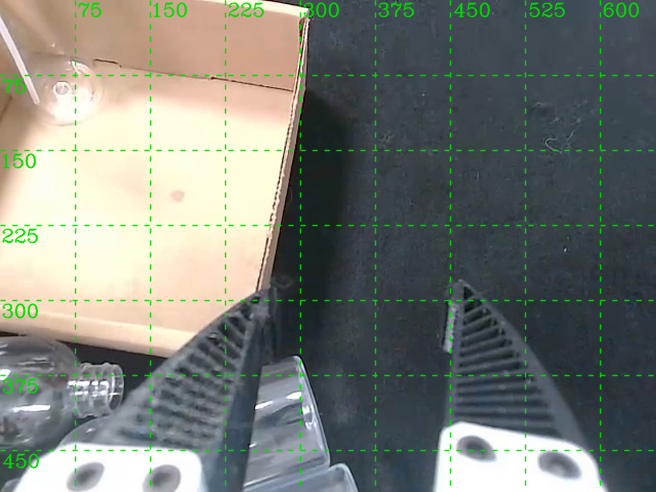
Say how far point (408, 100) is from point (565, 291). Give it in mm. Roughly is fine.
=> ~124 millimeters.
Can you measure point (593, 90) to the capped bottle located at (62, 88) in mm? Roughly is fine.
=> ~285 millimeters.
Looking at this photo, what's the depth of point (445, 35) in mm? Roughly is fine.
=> ~268 millimeters.
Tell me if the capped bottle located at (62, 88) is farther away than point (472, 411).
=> Yes.
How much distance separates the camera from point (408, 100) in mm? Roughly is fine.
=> ~252 millimeters.
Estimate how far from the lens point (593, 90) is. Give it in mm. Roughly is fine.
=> ~257 millimeters.
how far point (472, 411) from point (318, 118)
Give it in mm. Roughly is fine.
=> ~189 millimeters.
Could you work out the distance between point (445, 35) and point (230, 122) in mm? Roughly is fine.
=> ~134 millimeters.
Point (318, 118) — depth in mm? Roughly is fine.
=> ~248 millimeters.
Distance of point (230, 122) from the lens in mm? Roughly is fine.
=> ~244 millimeters.
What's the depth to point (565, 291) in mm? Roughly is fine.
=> ~217 millimeters.
